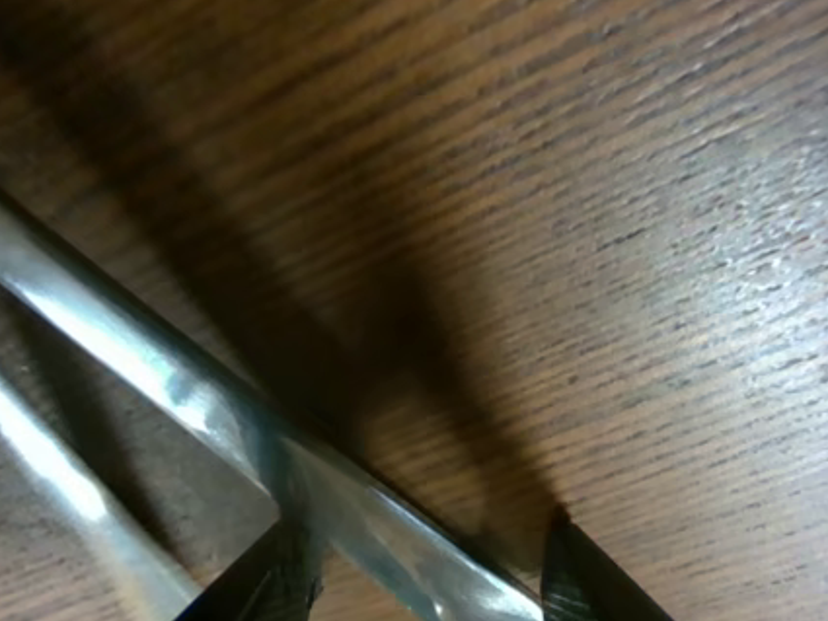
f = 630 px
Q: How far back from the lens is the glossy steel handle at <154, 361>? Report lengths in inches.
A: 3.1
Q: The glossy steel handle at <154, 361> - up or down from the gripper's centerline in the wrist image?
A: up
Q: Does the glossy steel handle at <154, 361> appear on the left or right relative to the tool tip?
A: left
